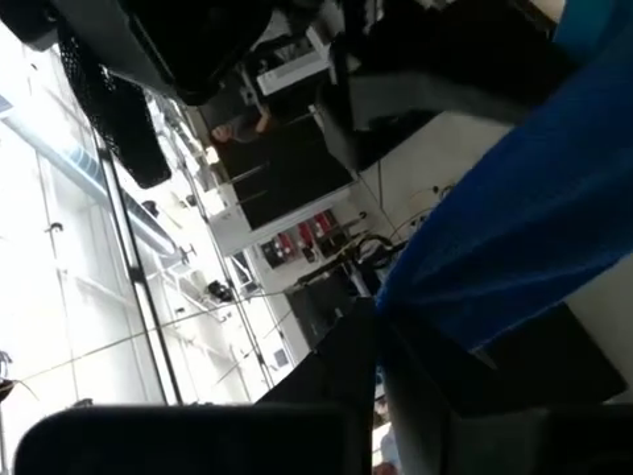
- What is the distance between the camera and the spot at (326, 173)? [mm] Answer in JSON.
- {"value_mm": 4811}
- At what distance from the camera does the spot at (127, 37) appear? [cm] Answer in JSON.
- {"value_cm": 12}
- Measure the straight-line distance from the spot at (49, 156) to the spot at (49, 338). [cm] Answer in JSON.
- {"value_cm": 164}
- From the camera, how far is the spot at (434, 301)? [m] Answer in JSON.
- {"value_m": 0.10}
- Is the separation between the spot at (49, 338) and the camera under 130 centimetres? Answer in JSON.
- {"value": false}
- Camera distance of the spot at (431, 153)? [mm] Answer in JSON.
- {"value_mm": 3221}
